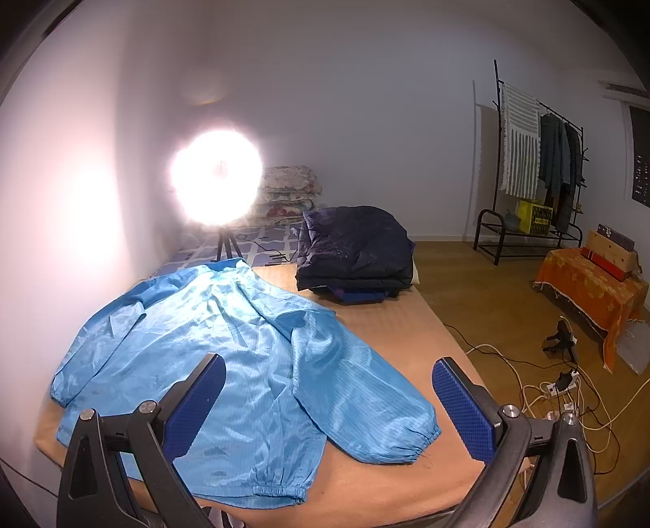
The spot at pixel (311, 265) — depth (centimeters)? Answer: 53.5 cm
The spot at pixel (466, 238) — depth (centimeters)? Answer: 214.3 cm
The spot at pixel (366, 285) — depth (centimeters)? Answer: 56.3 cm
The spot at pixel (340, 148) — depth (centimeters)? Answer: 167.3 cm
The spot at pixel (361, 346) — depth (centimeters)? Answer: 42.9 cm
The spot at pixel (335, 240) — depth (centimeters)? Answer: 58.1 cm
